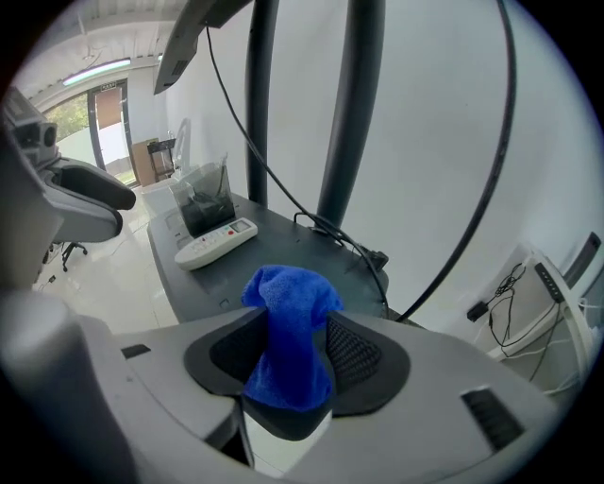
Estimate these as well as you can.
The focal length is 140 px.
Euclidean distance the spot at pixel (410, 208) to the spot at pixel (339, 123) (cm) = 45.9
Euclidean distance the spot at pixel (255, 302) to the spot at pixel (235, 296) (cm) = 6.0
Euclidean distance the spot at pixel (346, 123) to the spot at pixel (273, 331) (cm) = 23.3
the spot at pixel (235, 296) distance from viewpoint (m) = 0.156
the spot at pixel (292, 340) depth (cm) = 9.3
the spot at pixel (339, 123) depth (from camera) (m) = 0.151
